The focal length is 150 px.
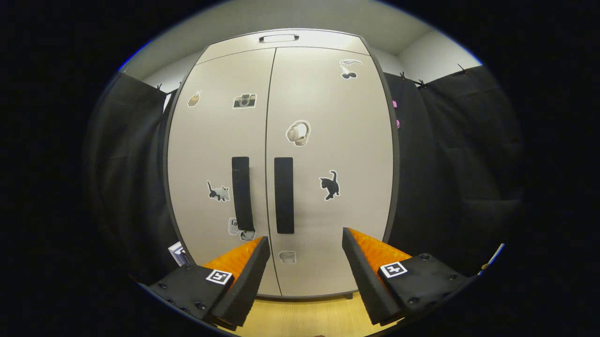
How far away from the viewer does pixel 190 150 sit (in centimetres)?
26.4

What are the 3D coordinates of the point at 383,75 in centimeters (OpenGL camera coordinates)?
(20.9, 28.1, -26.0)

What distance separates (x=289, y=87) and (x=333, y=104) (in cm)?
9.8

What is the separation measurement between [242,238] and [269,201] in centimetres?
12.9

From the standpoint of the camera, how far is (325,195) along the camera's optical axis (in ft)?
0.914

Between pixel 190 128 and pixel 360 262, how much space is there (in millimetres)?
393

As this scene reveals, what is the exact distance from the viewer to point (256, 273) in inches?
3.51

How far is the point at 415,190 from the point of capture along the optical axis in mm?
666

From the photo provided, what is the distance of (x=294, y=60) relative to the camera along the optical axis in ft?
0.852

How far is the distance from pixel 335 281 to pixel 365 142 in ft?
1.364

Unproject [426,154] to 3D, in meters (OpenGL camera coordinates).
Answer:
(0.691, 0.113, -0.607)

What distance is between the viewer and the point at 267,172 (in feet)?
0.893

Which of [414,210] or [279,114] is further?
[414,210]

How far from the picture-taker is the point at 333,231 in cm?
28.7

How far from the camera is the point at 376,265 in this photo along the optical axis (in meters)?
0.075

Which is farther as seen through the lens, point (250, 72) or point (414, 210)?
point (414, 210)
